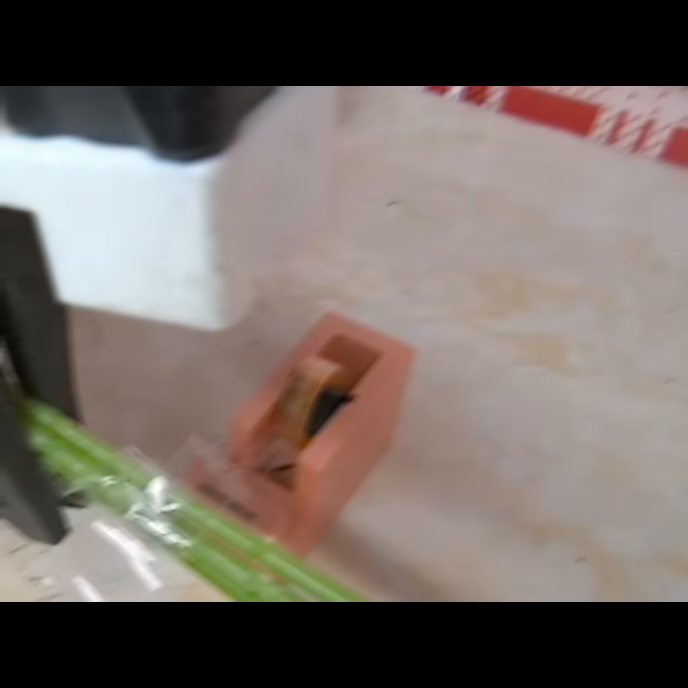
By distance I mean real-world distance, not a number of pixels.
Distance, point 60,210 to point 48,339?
8.0 cm
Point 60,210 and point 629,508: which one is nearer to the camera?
point 60,210
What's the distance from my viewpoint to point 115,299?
8.7 cm
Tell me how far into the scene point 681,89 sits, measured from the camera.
59.4 cm
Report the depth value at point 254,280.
9.0 cm
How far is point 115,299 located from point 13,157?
2.0 cm
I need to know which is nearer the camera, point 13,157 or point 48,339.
point 13,157
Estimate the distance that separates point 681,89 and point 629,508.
32.8 cm
